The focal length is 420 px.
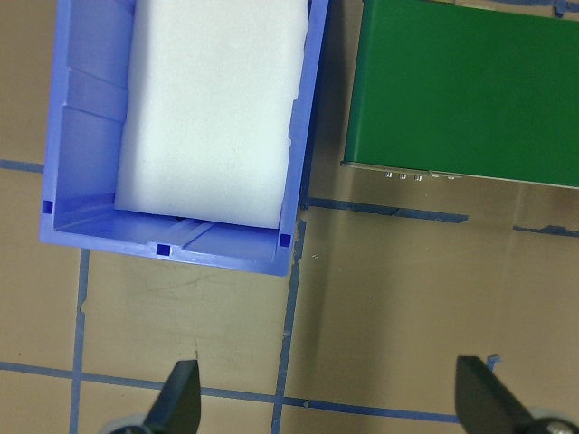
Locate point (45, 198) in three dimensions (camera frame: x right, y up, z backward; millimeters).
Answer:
(-194, 15, -328)

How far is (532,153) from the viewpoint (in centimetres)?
38.7

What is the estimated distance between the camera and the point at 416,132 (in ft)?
1.265

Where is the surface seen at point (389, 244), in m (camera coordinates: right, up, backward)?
(0.108, -0.031, -0.470)

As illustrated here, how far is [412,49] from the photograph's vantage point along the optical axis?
1.236ft

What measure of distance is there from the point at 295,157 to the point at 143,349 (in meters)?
0.316

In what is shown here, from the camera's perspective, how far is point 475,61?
0.378 metres

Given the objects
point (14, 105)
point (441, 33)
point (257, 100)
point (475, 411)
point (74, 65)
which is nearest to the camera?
point (475, 411)

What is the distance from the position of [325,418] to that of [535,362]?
0.253 metres

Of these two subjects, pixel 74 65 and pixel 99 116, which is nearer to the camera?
pixel 74 65

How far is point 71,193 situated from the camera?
35.2 cm

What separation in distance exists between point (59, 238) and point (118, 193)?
0.353 feet

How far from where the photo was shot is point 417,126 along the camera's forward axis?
1.263ft

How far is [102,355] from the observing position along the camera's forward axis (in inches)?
19.45

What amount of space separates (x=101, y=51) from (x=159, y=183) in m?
0.133

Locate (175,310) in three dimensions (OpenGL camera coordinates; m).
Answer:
(-0.136, -0.108, -0.485)

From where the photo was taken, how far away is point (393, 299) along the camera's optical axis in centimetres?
47.8

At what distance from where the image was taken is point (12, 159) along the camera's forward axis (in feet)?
1.528

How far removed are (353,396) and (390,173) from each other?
0.266 m

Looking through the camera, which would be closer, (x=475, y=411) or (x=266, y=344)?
(x=475, y=411)

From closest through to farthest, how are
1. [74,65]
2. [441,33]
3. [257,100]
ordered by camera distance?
[74,65] → [441,33] → [257,100]
